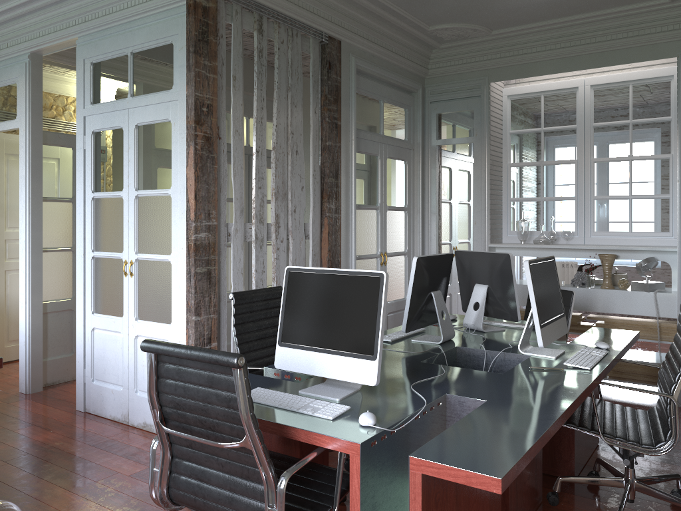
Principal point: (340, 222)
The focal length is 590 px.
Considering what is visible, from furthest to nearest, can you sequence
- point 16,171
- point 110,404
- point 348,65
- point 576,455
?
point 16,171 → point 348,65 → point 110,404 → point 576,455

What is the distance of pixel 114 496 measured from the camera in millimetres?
3013

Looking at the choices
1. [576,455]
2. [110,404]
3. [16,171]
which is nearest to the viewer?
[576,455]

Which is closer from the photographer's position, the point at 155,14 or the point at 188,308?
the point at 188,308

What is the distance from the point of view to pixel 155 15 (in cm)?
391

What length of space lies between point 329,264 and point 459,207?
2633 millimetres

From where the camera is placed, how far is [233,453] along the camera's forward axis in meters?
1.81

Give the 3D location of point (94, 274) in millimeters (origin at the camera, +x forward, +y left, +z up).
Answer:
(4307, 1802, -379)

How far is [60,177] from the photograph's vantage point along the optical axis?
5.13 meters

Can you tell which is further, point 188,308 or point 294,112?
point 294,112

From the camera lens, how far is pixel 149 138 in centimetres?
395

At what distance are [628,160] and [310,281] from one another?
12.2 feet

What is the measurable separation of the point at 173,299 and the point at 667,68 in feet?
14.0

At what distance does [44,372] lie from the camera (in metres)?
5.00

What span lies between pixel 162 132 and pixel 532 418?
2.90 m

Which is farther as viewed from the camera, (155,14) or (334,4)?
(334,4)

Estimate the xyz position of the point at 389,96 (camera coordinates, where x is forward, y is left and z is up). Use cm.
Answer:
(518, -43, 110)

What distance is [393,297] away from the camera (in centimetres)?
529

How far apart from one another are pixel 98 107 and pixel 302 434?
322cm

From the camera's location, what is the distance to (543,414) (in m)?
2.04

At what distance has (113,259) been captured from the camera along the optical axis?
13.7 ft

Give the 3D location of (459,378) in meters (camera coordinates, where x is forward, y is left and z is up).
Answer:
(2.50, -0.51, -0.66)

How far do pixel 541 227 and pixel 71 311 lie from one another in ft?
13.8
